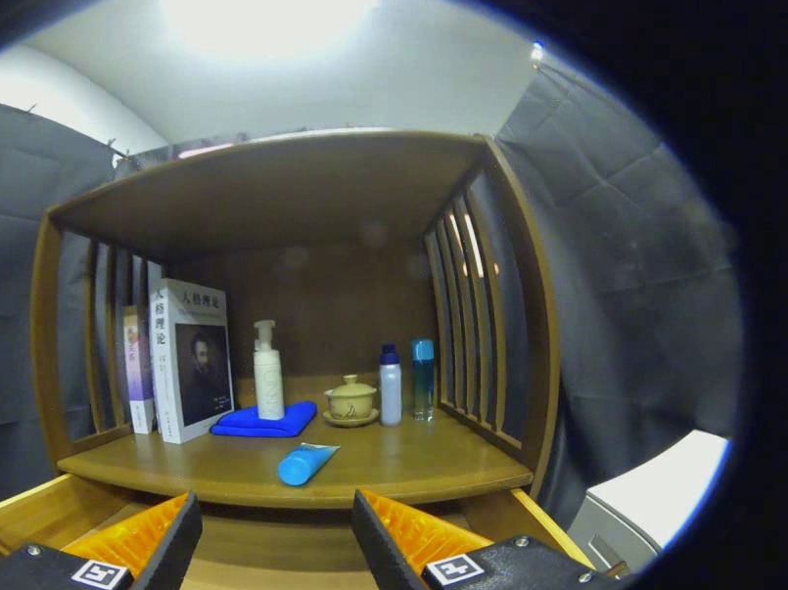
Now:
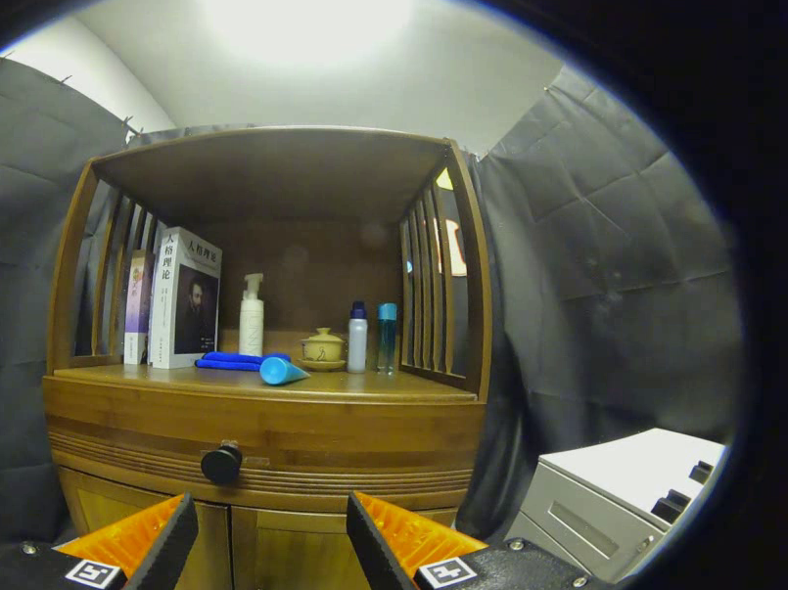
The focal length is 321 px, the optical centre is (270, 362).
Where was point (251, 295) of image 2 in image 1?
[264, 345]
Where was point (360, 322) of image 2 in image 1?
[392, 368]
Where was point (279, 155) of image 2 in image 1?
[270, 175]
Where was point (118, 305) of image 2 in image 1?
[117, 371]
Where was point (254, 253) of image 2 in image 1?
[263, 289]
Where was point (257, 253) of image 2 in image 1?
[268, 288]
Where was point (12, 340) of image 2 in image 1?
[25, 395]
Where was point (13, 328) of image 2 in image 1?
[24, 382]
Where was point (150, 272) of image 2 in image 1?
[146, 331]
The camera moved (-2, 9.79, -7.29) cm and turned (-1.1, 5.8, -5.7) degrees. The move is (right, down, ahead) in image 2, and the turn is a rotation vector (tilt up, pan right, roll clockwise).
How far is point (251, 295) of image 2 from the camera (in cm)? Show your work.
Match in image 1: (264, 345)
Lens distortion: too large to triangulate
Estimated depth ≈ 59.4 cm
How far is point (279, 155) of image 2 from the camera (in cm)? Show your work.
Match in image 1: (270, 175)
Lens distortion: too large to triangulate
Estimated depth ≈ 38.4 cm
